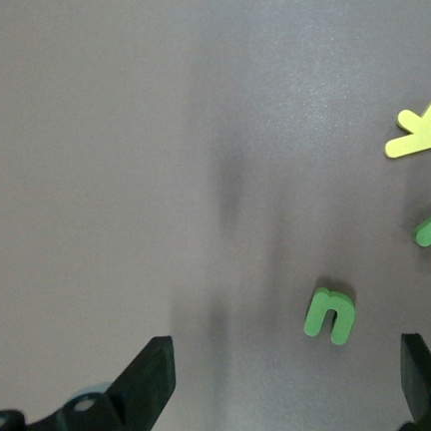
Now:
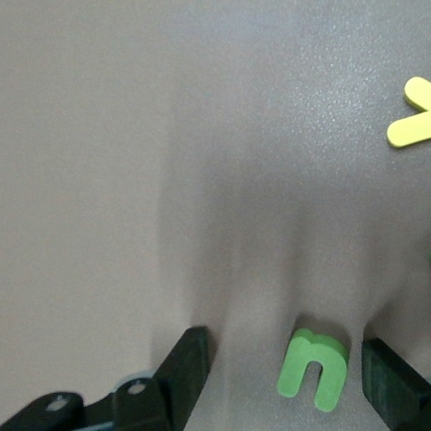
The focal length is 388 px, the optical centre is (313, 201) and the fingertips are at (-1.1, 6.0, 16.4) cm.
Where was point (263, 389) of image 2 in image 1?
[293, 330]
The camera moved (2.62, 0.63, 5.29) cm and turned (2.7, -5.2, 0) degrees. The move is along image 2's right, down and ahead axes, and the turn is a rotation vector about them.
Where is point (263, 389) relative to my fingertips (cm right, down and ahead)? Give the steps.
Same point in image 1: (293, 330)
Lens distortion: small
Without the rotation = (293, 330) rotated by (-2.7, 5.2, 0) degrees = (328, 351)
Parallax in x = 328 - 263 = 65 px
Pixels from centre = 328 - 313 = 15 px
Depth = (focal length * move right - pixels from centre * move ahead) / parallax = (388 * 2.62 - 15 * 5.29) / 65 = (1016.56 - 79.35) / 65 = 937.21 / 65 = 14.4 cm
Right of the camera = (x - centre x) * depth / focal length = (263 - 313) * 14.4 / 388 = -1.9 cm
Down from the camera = (y - centre y) * depth / focal length = (389 - 201) * 14.4 / 388 = 7.0 cm
From the fingertips = (right, down, depth) - fingertips = (-1.9, 7.0, 14.4) - (-1.1, 6.0, 16.4) = (-0.8, 1.0, -2.0) cm
Between the fingers? yes
